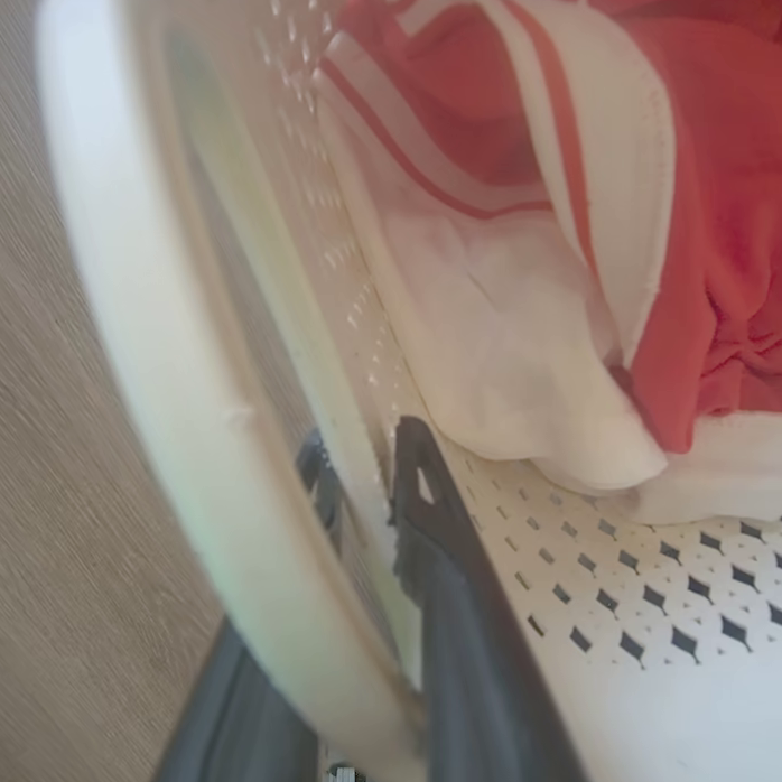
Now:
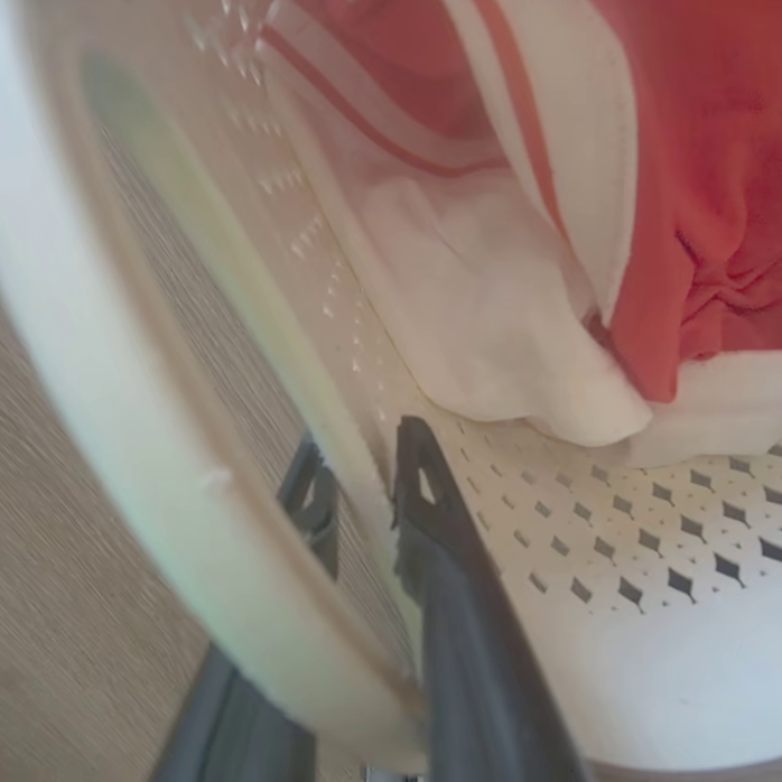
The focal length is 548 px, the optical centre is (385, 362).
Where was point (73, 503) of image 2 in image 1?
[62, 473]
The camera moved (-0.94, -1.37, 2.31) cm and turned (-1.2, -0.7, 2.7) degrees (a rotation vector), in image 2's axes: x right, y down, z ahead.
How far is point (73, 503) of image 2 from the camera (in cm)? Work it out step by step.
Match in image 1: (62, 473)
Lens distortion: small
With the camera's turn undone = (62, 473) rotated by (1.2, 0.7, -2.7) degrees = (78, 475)
Shift in y = 475 - 503 = -28 px
Pixels from centre = 475 - 362 = 113 px
Depth = (focal length · move down - pixels from centre · move ahead) / shift = (548 · (-1.37) - 113 · 2.31) / (-28) = (-750.76 - 261.03) / (-28) = -1011.79 / (-28) = 36.1 cm
